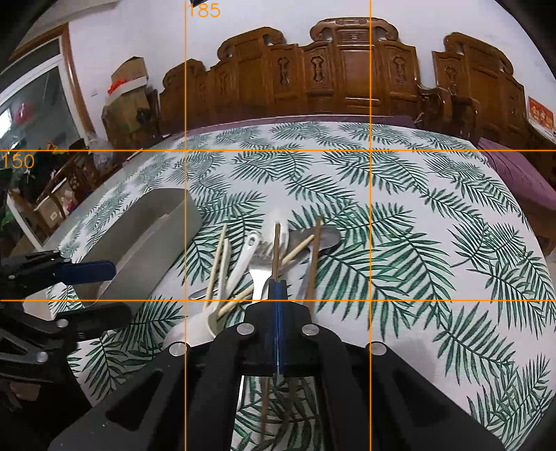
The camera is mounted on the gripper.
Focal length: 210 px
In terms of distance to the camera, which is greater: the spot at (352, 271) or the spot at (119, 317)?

the spot at (352, 271)

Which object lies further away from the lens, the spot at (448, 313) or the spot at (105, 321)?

the spot at (448, 313)

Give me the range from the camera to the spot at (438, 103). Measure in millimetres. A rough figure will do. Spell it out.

four hundred seventy-two millimetres

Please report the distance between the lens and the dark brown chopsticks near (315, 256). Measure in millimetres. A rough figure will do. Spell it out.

two hundred ten millimetres

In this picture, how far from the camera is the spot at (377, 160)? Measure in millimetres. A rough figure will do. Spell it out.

three hundred fifty-two millimetres

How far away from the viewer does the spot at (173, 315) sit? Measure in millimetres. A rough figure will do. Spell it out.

one hundred ninety-six millimetres

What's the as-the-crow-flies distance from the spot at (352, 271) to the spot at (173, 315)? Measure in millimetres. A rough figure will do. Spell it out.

one hundred eighty-nine millimetres

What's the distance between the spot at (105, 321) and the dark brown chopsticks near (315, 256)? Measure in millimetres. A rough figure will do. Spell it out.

one hundred eighty-eight millimetres

